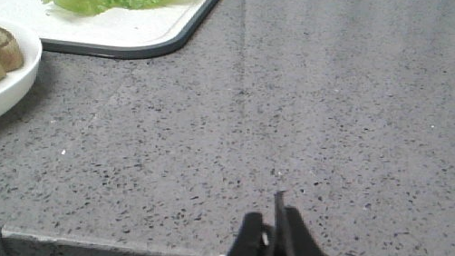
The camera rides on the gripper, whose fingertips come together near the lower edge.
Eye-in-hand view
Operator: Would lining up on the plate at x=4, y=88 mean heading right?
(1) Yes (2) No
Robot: (2)
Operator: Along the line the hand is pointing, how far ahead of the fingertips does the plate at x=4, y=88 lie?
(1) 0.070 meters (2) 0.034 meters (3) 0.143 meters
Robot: (3)
